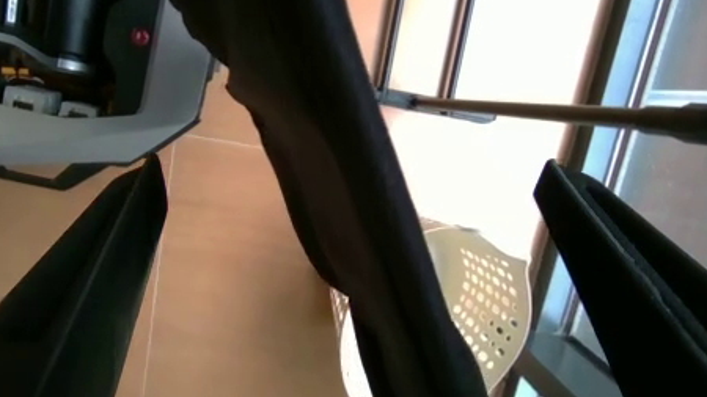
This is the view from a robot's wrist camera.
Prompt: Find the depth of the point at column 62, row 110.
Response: about 87.8 cm

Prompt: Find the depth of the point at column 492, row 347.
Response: about 108.5 cm

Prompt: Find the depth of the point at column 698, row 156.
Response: about 111.0 cm

